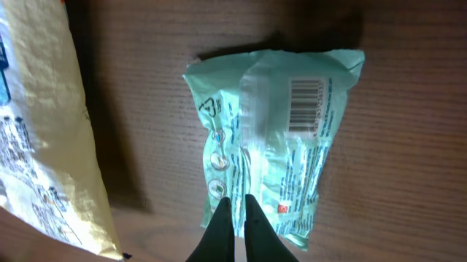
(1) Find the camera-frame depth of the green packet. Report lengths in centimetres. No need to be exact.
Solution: The distance between the lens and the green packet is 10 centimetres.
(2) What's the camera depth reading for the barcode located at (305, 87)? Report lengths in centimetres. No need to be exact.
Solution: In camera coordinates, the barcode located at (305, 87) has a depth of 10 centimetres.
